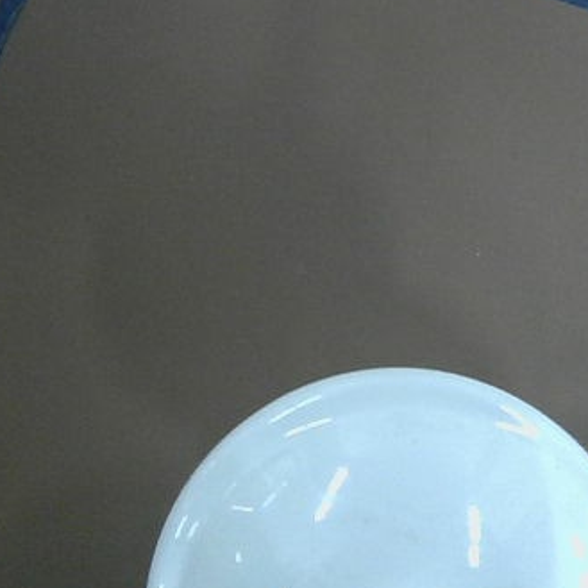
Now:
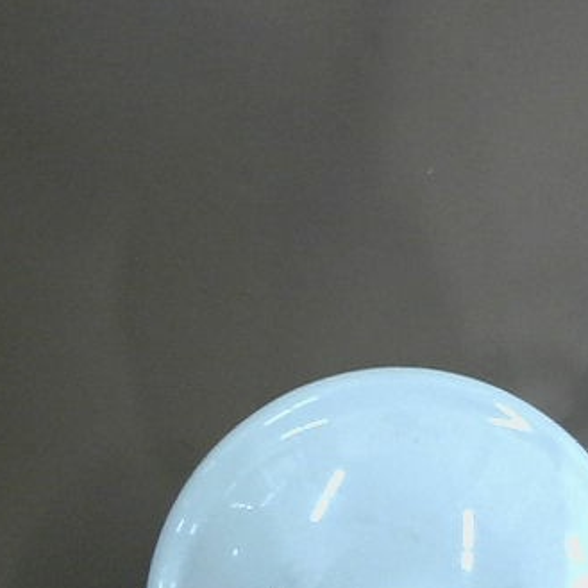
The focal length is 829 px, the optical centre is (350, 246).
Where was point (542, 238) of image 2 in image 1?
[583, 316]
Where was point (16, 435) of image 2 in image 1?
[86, 509]
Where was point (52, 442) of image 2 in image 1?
[121, 516]
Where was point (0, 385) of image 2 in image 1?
[71, 461]
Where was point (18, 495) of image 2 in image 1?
[88, 568]
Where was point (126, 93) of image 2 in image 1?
[191, 182]
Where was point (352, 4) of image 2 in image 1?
[404, 99]
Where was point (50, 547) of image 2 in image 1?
out of view
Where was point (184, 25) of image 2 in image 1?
[246, 118]
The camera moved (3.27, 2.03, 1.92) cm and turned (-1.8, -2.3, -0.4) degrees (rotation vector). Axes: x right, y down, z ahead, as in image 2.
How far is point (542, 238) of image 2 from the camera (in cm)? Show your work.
Match in image 1: (583, 316)
Lens distortion: small
With the camera's turn undone = (583, 316) rotated by (1.8, 2.3, 0.4) degrees = (618, 292)
Shift in x = 618 - 542 = 76 px
Pixels from centre = 618 - 350 = 268 px
Depth = (focal length * move right - pixels from centre * move ahead) / shift = (829 * 3.27 - 268 * 1.92) / 76 = (2710.83 - 514.56) / 76 = 2196.27 / 76 = 28.9 cm
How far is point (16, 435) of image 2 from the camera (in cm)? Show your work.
Match in image 1: (86, 509)
Lens distortion: small
With the camera's turn undone = (86, 509) rotated by (1.8, 2.3, 0.4) degrees = (123, 476)
Shift in x = 123 - 16 = 107 px
Pixels from centre = 123 - 350 = -227 px
Depth = (focal length * move right - pixels from centre * move ahead) / shift = (829 * 3.27 - (-227) * 1.92) / 107 = (2710.83 - (-435.84)) / 107 = 3146.67 / 107 = 29.4 cm
